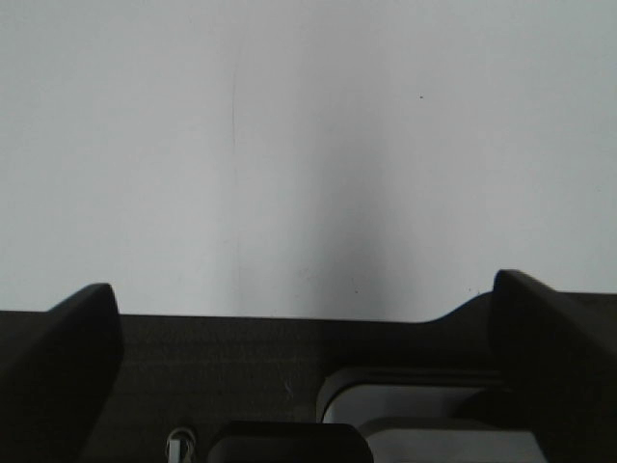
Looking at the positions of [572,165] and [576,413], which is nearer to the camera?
[576,413]

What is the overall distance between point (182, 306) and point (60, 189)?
118 millimetres

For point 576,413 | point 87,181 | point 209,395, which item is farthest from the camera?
point 209,395

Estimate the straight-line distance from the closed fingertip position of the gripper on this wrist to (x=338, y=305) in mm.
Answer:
217

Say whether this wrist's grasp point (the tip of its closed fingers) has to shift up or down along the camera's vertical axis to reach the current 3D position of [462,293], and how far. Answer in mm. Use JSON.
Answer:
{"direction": "down", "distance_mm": 27}

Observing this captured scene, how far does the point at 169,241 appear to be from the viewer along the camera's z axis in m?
0.33

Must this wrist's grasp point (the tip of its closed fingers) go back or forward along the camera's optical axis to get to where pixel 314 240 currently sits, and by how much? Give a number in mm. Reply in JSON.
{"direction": "forward", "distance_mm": 217}

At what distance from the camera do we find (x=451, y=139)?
0.35m

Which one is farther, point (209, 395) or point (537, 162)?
point (209, 395)

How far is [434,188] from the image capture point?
34.5 centimetres

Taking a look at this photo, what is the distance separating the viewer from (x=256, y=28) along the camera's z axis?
0.35 meters

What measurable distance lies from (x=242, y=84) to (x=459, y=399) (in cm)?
61.4

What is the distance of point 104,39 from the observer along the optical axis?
0.34 m

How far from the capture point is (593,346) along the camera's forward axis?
85 millimetres

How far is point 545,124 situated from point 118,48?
0.32m

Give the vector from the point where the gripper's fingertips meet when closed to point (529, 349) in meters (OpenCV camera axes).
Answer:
(0.049, -0.001, -0.015)

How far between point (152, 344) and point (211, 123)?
0.74 meters

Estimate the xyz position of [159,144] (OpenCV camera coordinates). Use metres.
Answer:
(-0.105, -0.047, 0.340)

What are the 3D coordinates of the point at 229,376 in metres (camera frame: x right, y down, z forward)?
(-0.155, 0.335, 0.964)

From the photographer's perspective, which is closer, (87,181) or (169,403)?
(87,181)

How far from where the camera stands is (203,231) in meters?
0.34

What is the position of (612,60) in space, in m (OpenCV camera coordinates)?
(0.228, -0.112, 0.358)

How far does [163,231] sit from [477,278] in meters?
0.22

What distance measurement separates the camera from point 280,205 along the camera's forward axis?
33.9 centimetres

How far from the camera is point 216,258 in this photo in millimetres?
333

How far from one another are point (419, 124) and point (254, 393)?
77.7 cm

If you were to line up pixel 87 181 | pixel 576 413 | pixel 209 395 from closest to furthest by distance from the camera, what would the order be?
pixel 576 413 < pixel 87 181 < pixel 209 395
